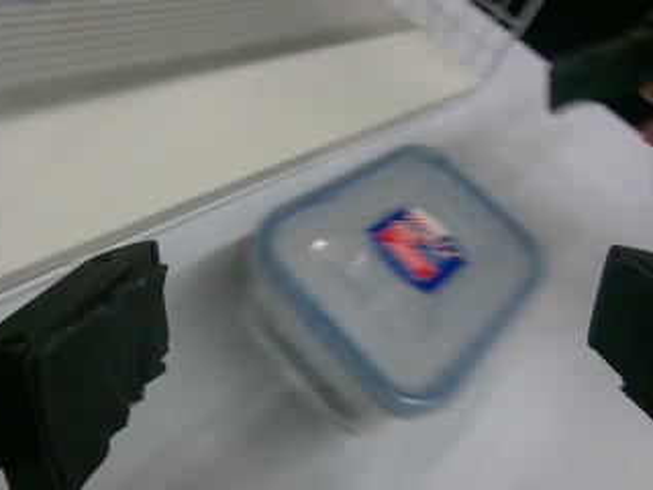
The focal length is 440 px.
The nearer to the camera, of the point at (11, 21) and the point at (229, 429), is the point at (229, 429).
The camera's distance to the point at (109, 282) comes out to 0.07 meters.
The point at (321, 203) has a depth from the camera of 0.18 meters.
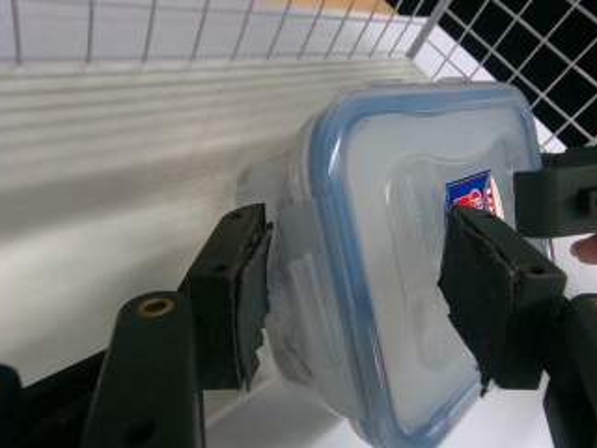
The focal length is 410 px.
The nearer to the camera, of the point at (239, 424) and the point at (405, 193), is the point at (405, 193).
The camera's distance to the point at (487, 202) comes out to 0.13 meters.
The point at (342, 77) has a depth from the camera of 0.27 meters.
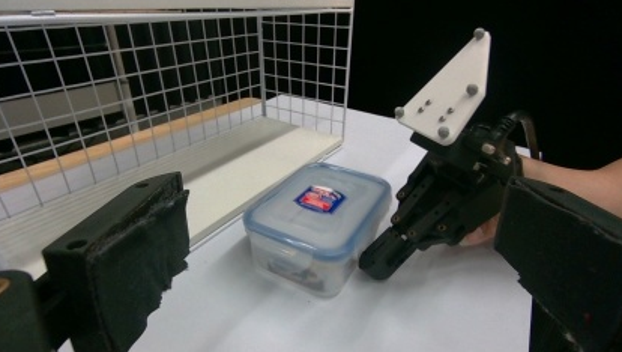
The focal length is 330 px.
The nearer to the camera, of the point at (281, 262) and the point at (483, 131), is the point at (483, 131).
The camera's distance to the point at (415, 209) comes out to 0.25 meters.
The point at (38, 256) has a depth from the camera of 0.26 meters.
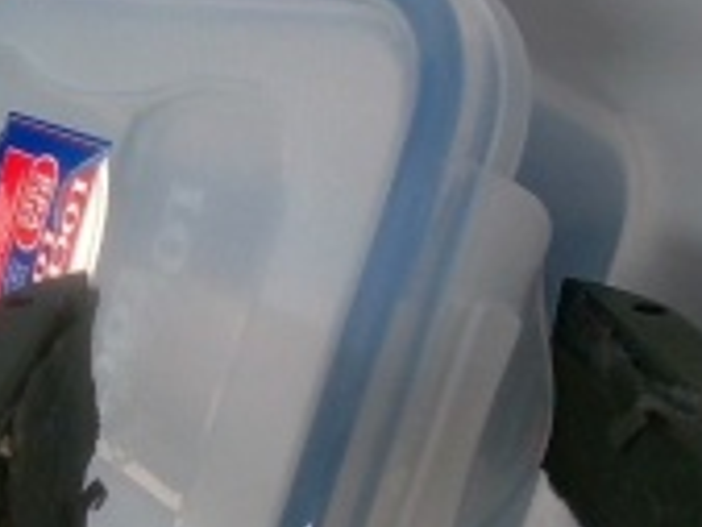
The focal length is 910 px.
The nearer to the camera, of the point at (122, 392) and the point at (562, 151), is the point at (122, 392).
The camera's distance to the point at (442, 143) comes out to 0.08 meters.
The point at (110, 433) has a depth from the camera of 0.09 meters.
